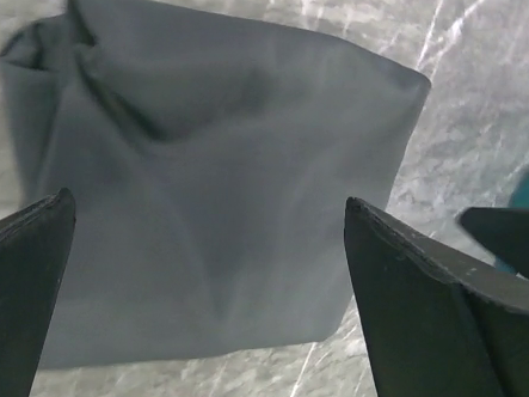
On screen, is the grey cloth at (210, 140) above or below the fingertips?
In the frame, the grey cloth at (210, 140) is above the fingertips.
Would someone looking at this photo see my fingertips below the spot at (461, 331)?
No.
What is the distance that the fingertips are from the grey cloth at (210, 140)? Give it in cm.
Something like 9.4cm.
